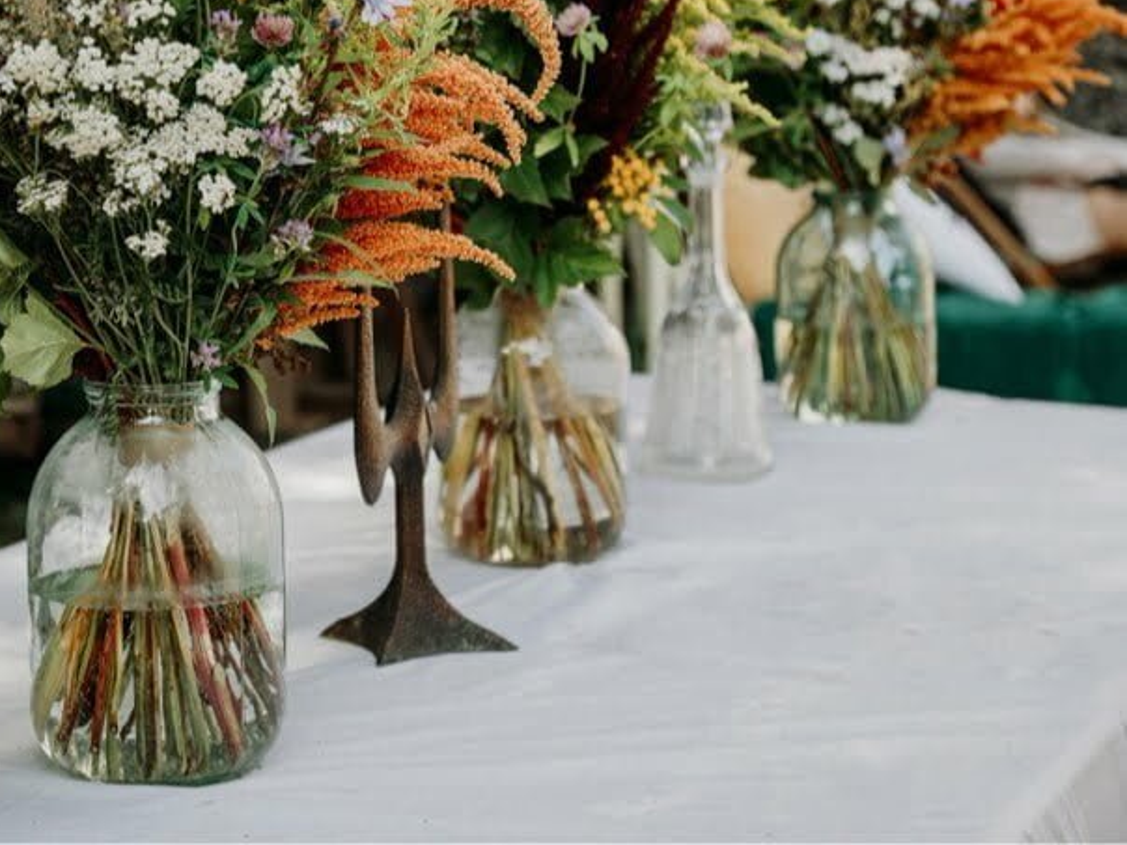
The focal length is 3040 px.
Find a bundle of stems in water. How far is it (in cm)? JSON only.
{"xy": [157, 659], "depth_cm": 165.6}
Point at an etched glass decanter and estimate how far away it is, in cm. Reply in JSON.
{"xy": [706, 351], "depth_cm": 240.5}
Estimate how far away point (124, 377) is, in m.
1.691
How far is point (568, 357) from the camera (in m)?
2.163
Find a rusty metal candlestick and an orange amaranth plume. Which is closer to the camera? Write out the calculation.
Rusty metal candlestick: at (405, 454), depth ≈ 198.8 cm
Orange amaranth plume: at (428, 161), depth ≈ 171.0 cm
Compare the depths: 171.0 < 198.8
Closer to the camera: orange amaranth plume
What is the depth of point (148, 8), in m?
1.607
